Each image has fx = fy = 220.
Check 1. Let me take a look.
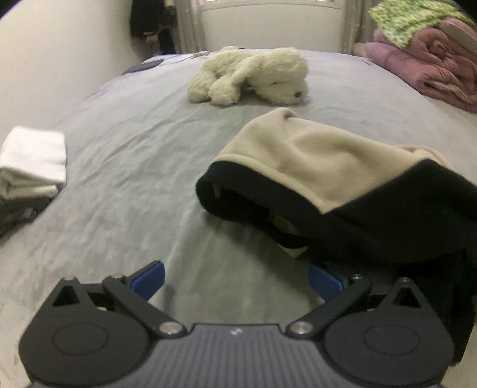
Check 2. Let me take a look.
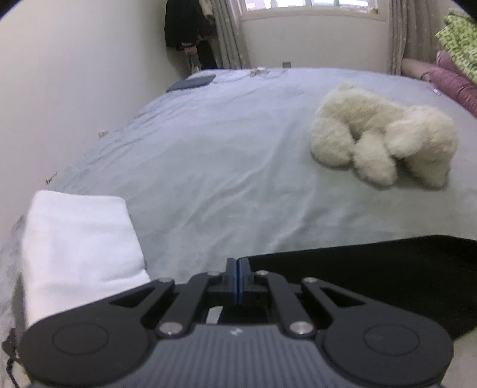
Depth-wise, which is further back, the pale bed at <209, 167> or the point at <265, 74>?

The point at <265, 74> is the more distant one.

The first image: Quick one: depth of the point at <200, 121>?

It's about 38.0 centimeters away.

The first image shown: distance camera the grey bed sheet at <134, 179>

That's 28.3 centimeters.

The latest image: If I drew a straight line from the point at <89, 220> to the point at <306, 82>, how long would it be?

Close to 89.9 centimeters.

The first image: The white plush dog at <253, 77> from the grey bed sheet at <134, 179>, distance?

I'd say 30.0 centimeters.

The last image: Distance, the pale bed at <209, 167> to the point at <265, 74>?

85.7 centimeters or so.

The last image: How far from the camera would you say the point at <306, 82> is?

Close to 78.0 centimeters.

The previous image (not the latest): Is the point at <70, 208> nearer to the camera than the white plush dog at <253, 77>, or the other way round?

The point at <70, 208> is nearer the lens.

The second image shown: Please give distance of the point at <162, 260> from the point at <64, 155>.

Straight line: 138.3 centimeters.

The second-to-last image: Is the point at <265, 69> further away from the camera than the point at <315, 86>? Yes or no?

No.

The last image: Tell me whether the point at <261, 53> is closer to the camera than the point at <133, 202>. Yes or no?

No.

